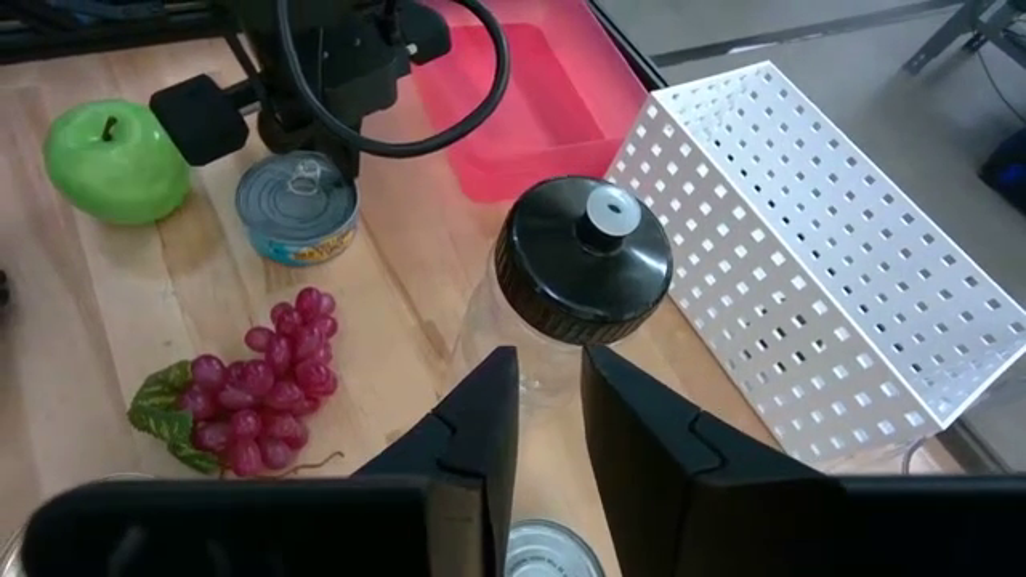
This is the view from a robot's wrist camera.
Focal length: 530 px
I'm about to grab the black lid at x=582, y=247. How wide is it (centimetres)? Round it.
6 centimeters
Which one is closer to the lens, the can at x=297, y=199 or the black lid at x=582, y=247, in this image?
the black lid
